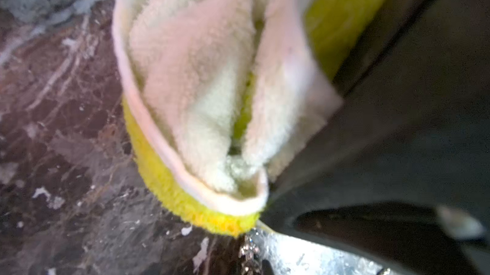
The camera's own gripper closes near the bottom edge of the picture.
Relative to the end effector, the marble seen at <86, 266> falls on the left.
